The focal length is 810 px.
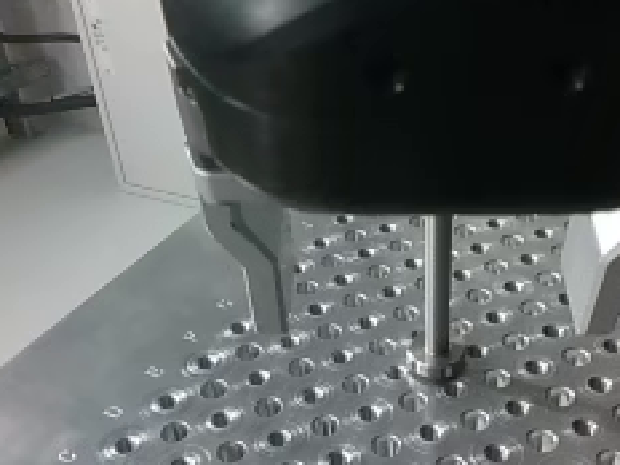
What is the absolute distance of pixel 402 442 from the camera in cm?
23.2

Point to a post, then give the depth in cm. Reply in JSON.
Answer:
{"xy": [439, 268], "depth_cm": 23.9}

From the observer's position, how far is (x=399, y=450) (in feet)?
0.75

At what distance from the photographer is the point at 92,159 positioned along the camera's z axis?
1945 millimetres

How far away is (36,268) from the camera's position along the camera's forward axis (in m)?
1.58

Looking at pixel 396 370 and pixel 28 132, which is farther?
pixel 28 132

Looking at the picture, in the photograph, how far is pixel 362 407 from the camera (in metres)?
0.25

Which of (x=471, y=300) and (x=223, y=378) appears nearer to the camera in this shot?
(x=223, y=378)

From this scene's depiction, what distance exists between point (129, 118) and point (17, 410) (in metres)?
1.49

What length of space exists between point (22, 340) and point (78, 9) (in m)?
0.64

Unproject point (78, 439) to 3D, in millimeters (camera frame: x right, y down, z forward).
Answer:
(-68, 61, 244)

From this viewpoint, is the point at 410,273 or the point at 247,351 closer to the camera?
the point at 247,351

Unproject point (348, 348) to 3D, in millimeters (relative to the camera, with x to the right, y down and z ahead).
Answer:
(13, 39, 270)

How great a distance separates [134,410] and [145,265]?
0.267ft

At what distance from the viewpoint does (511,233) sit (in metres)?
0.32

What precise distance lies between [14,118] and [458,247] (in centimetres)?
189.2

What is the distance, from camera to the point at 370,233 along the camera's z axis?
0.33 meters

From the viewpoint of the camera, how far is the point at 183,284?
0.31 metres
